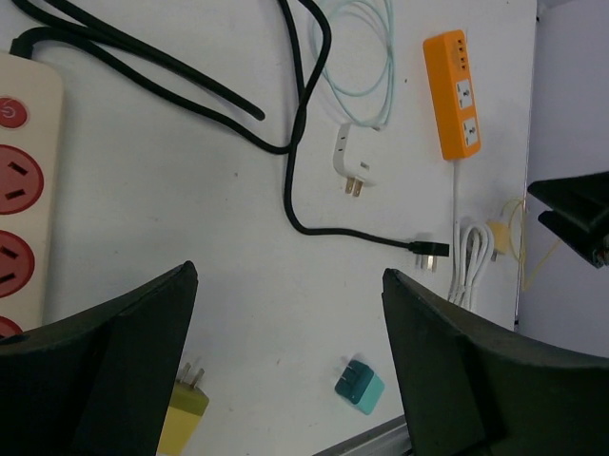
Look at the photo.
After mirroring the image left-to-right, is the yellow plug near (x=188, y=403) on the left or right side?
Right

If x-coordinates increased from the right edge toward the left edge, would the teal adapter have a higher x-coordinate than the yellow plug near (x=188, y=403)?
No

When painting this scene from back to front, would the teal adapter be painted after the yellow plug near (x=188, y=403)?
No

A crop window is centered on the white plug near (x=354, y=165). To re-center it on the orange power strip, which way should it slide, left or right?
Right

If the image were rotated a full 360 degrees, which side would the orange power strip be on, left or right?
Right

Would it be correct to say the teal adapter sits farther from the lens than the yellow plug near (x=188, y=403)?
Yes

